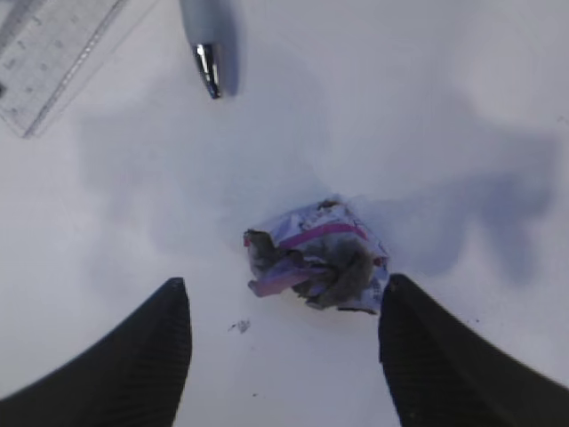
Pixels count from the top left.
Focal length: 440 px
camera proximity the crumpled paper near x=316, y=258 vs point x=226, y=319	the crumpled paper near x=316, y=258
camera proximity point x=344, y=239 vs point x=331, y=344	point x=344, y=239
the ruler near x=55, y=55 distance to camera	5.7 inches
d(the crumpled paper near x=316, y=258, the ruler near x=55, y=55)	4.2 inches
measured depth of point x=37, y=100	5.9 inches
point x=361, y=103 distance from lens	5.4 inches
distance from camera to point x=375, y=80	5.3 inches
distance point x=361, y=103 to point x=331, y=344	3.3 inches
